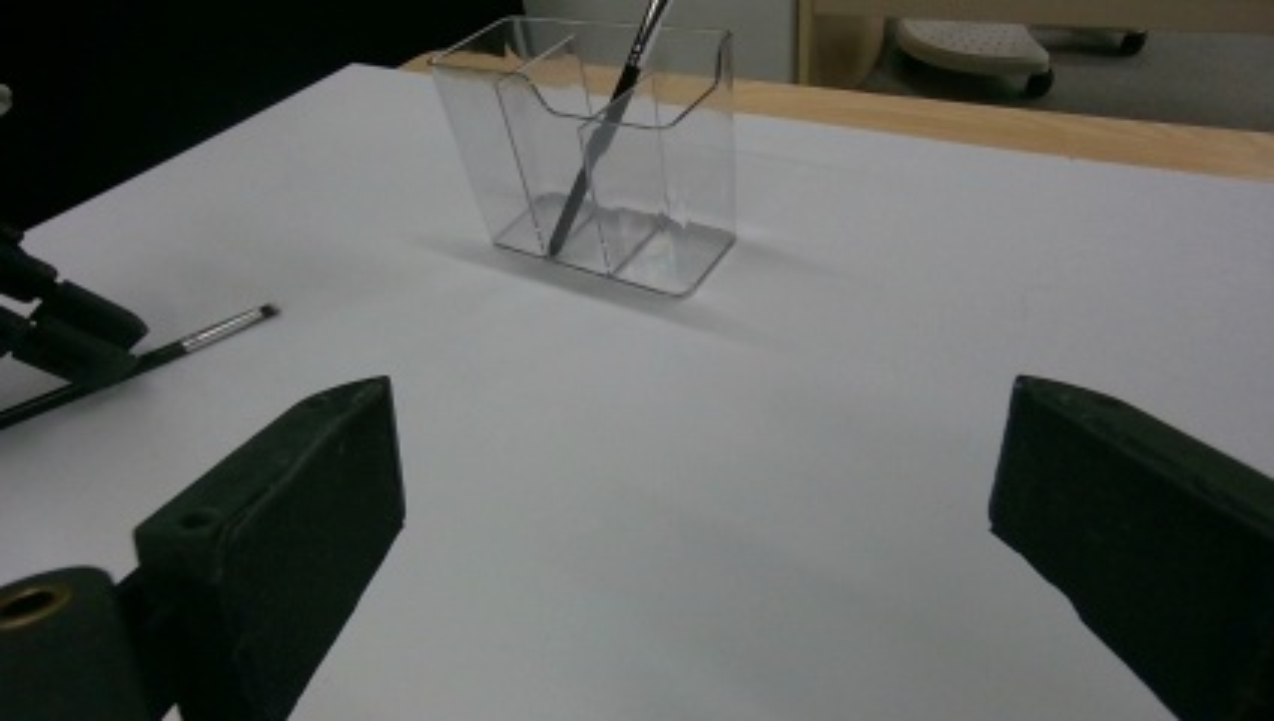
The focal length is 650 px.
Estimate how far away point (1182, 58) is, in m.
1.61
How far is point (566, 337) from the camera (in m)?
0.30
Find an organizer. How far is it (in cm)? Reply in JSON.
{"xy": [524, 79], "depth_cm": 26.7}
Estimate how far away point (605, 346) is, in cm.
29.2
